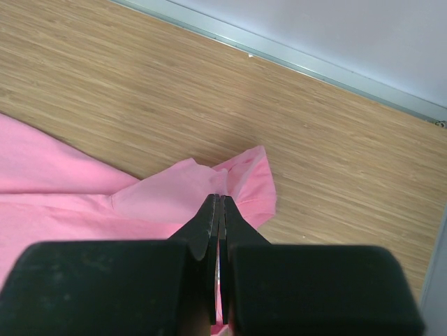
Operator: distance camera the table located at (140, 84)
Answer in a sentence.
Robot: The camera sees the table located at (140, 84) at a depth of 359 mm.
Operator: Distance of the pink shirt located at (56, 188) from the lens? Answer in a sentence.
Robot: The photo places the pink shirt located at (56, 188) at a depth of 346 mm.
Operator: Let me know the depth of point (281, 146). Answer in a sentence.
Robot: The estimated depth of point (281, 146) from the camera is 371 mm.
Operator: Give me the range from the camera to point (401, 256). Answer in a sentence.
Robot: Point (401, 256) lies at roughly 378 mm from the camera.
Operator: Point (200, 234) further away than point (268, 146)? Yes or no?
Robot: no
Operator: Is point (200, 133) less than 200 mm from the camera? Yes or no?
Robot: no
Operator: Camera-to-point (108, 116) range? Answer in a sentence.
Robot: The photo places point (108, 116) at a depth of 355 mm.
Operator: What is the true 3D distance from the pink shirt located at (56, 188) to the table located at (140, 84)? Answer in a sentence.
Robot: Measured point to point, the pink shirt located at (56, 188) and the table located at (140, 84) are 171 mm apart.
